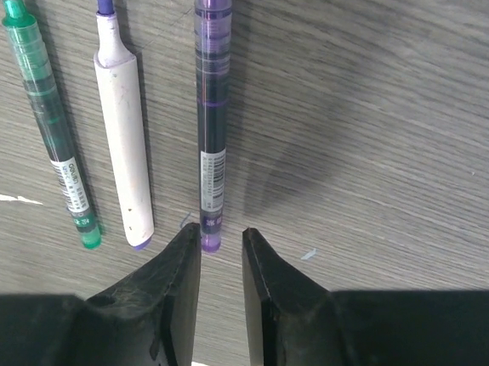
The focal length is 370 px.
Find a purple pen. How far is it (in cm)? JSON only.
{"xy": [212, 2], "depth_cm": 9.0}
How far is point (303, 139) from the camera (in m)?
0.125
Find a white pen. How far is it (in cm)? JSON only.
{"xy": [115, 60], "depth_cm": 10.5}
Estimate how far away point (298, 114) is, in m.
0.118
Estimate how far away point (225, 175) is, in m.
0.142
